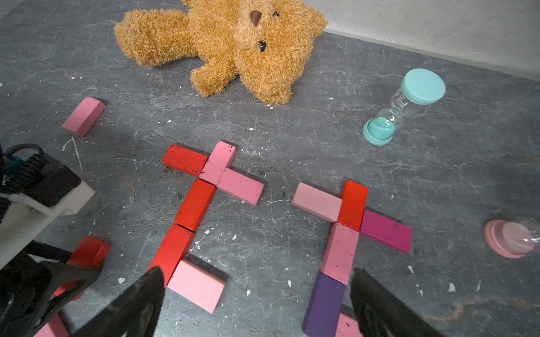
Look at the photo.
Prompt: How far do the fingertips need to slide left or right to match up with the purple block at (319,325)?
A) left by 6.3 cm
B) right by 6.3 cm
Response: B

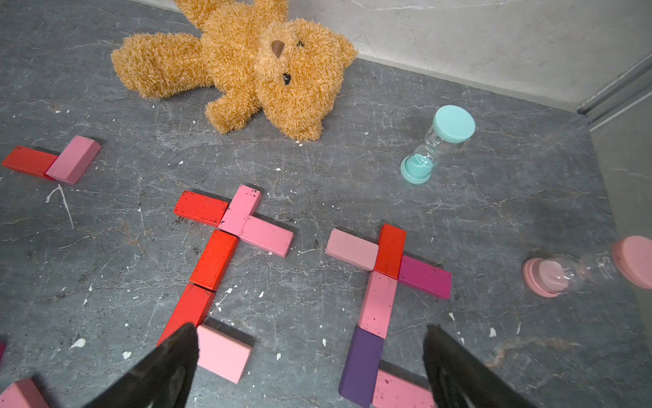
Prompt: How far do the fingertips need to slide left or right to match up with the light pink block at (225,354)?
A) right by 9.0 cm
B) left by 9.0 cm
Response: B

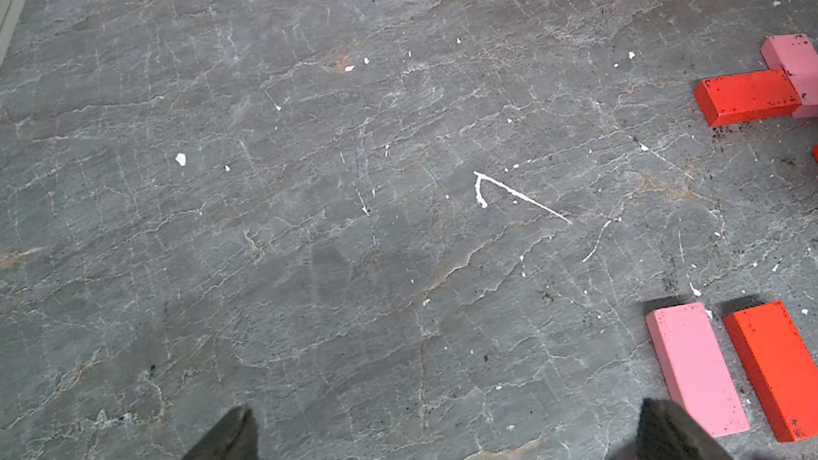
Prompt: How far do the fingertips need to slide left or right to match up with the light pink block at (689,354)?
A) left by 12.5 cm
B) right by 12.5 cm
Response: B

